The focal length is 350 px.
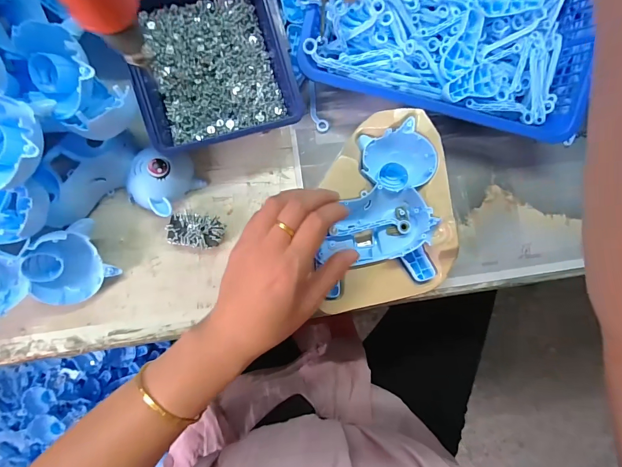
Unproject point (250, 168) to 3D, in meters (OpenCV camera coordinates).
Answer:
(-0.065, -0.071, 0.379)

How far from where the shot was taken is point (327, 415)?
390 millimetres

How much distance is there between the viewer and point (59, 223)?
340mm

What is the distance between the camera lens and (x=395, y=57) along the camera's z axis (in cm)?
35.3

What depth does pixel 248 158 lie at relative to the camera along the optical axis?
0.380 m

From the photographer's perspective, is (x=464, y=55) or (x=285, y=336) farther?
(x=464, y=55)

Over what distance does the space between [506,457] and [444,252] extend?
106.6 cm

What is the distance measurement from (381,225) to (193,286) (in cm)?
20.1

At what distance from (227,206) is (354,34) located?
219mm

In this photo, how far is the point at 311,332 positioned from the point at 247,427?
640 millimetres

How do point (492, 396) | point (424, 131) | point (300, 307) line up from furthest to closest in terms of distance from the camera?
point (492, 396), point (424, 131), point (300, 307)

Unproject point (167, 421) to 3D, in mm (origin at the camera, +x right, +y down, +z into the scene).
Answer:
(-103, 135, 259)

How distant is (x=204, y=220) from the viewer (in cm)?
35.3

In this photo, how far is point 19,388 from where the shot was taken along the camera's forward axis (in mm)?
931

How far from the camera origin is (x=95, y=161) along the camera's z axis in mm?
340

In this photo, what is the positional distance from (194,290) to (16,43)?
0.253 m

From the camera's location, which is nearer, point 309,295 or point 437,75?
point 309,295

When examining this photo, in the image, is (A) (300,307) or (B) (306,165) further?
(B) (306,165)

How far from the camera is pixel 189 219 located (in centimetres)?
35.1

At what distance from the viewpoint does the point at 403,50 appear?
354 mm

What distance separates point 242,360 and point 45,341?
22.2 cm

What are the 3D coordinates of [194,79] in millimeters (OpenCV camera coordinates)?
(-117, -155, 354)

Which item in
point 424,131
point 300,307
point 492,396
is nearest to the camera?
point 300,307
